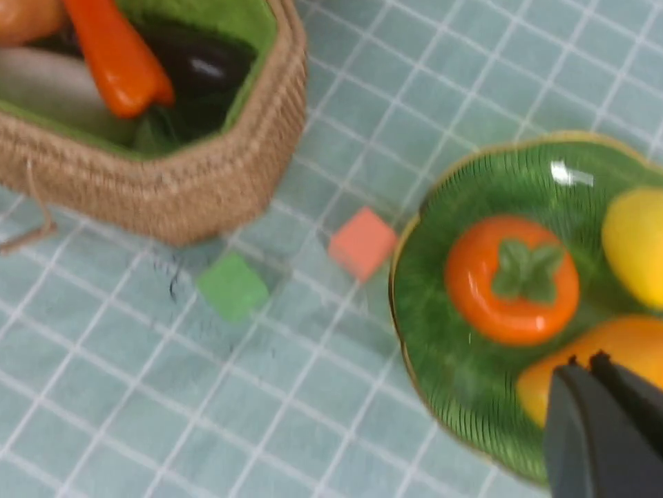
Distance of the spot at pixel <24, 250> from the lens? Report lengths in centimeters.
46.0
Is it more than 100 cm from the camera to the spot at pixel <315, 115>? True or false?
false
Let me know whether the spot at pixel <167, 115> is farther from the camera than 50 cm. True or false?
false
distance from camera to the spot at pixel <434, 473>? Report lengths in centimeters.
41.8
